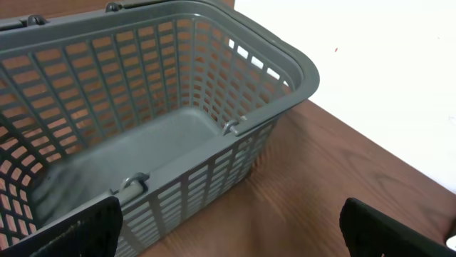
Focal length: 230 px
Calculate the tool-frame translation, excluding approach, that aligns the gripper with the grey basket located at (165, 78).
The gripper should go 13.1 cm to the left and 4.3 cm down.
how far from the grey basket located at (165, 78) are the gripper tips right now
I estimate 42.3 cm.
